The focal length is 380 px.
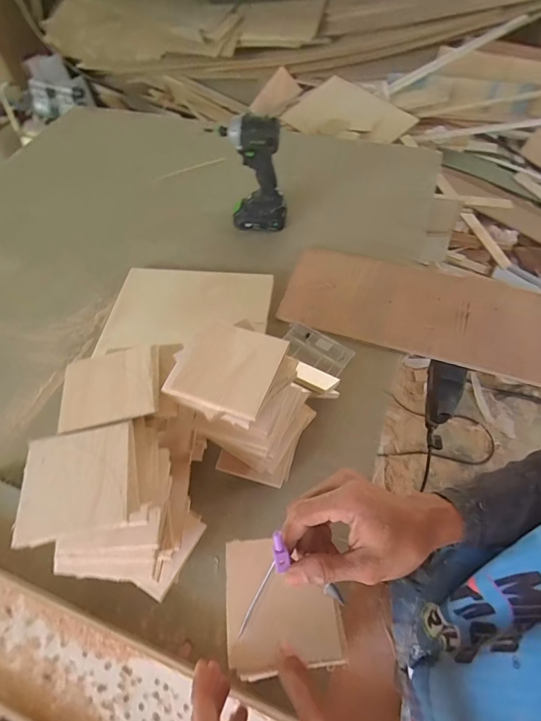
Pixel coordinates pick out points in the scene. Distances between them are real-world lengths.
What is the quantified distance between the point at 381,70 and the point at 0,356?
90.63 inches

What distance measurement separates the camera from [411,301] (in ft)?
2.455

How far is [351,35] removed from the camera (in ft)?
6.522

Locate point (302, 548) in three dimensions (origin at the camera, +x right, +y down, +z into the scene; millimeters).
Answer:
(27, 160, 326)

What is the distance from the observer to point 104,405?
41.3 centimetres

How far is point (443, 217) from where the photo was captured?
1191 mm

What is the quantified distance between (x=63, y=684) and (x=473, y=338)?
78.5cm

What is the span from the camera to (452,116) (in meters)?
1.593

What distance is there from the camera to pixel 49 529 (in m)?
0.344

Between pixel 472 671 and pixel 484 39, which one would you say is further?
pixel 484 39

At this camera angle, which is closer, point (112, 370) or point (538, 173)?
point (112, 370)

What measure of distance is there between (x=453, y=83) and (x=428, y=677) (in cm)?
219.1

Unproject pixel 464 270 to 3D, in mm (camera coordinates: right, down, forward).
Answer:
(757, -353, 1496)

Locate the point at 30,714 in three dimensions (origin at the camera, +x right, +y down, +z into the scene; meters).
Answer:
(-0.271, 0.400, 0.431)

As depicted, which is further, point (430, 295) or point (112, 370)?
point (430, 295)

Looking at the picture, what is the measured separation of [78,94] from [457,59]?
6.090ft

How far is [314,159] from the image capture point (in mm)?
1033

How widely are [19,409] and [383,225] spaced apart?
1.092 meters

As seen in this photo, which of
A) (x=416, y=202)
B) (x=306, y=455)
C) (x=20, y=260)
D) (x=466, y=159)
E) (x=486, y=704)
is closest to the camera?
(x=486, y=704)

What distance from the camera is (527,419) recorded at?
1393 millimetres

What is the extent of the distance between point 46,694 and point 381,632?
0.405m

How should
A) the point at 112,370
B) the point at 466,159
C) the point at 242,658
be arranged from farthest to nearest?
the point at 466,159 → the point at 112,370 → the point at 242,658

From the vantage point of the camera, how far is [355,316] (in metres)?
0.743
